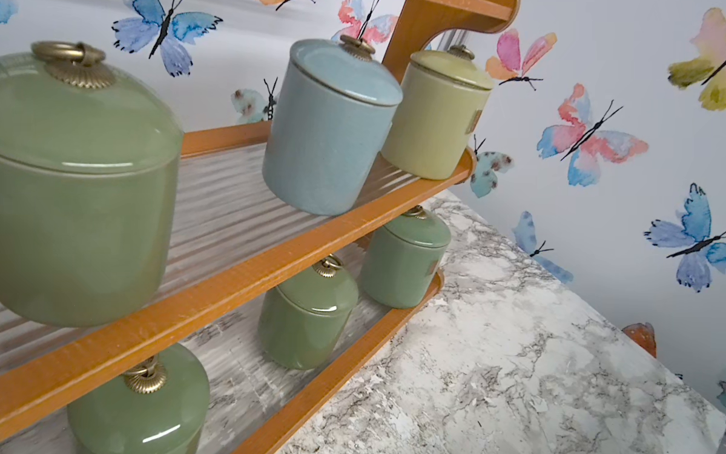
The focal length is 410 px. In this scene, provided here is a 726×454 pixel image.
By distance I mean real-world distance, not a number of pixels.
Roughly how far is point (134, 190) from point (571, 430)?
505 millimetres

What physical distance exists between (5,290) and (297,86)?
0.189 metres

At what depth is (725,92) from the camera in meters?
0.669

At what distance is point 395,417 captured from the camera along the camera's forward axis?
0.381m

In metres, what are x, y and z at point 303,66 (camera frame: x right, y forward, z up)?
(-0.038, 0.256, 0.089)

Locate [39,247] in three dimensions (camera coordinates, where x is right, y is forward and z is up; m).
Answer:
(-0.110, 0.122, -0.006)

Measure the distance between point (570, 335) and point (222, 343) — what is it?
0.499 meters

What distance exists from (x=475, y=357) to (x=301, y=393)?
0.814 feet

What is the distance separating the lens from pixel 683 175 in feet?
2.308

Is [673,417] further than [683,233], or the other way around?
[683,233]

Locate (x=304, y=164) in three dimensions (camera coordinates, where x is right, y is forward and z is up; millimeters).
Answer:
(-41, 274, 38)

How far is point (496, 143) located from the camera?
89.0cm

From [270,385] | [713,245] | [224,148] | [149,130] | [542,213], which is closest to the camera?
[149,130]

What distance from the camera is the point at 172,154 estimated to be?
5.67 inches

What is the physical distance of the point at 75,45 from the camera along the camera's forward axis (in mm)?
133

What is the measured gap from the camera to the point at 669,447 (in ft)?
1.711

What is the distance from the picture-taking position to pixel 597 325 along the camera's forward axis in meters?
0.676

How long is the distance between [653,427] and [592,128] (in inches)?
17.59

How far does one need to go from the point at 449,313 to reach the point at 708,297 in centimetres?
41.4

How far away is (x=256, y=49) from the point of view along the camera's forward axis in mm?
615

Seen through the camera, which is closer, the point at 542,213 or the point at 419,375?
the point at 419,375

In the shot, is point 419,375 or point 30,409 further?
point 419,375

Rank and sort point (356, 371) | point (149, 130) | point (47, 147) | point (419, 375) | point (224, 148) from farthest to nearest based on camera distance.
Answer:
1. point (419, 375)
2. point (356, 371)
3. point (224, 148)
4. point (149, 130)
5. point (47, 147)
